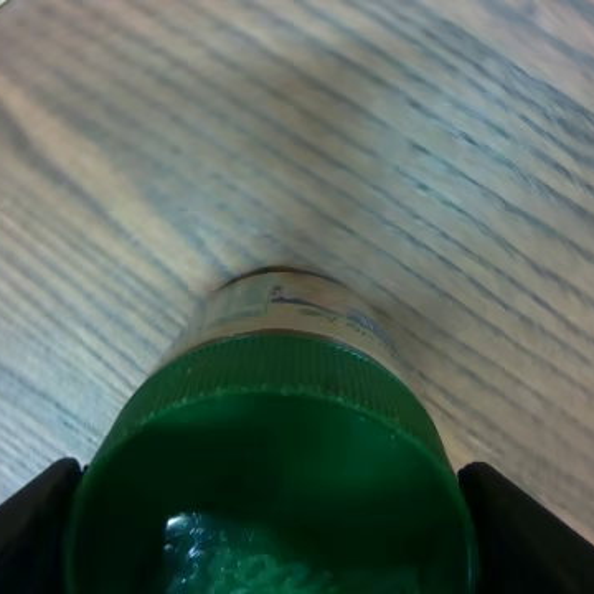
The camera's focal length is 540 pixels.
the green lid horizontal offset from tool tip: Left 0.2 cm
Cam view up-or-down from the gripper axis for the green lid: Up
